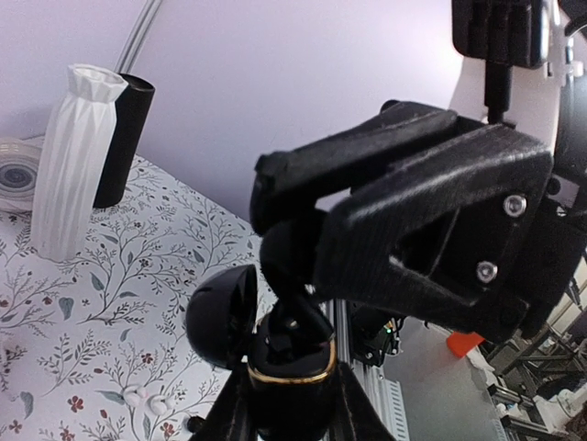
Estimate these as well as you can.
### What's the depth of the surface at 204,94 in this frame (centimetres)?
66.8

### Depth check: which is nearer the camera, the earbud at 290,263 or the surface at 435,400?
earbud at 290,263

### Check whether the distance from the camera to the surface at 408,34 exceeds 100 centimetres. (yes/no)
No

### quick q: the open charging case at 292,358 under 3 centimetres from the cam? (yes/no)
No

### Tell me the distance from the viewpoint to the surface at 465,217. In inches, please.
3.2

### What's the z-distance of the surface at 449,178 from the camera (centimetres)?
5.6

